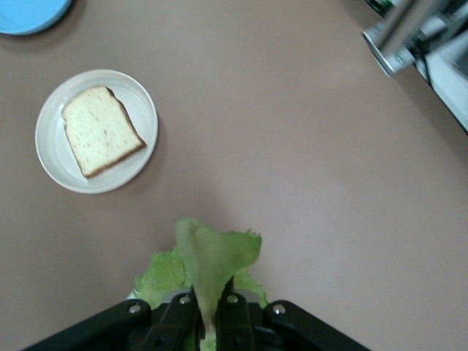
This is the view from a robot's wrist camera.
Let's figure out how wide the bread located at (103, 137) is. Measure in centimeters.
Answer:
Approximately 10.3 cm.
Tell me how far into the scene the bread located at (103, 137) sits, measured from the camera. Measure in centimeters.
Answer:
About 44.0 cm from the camera.
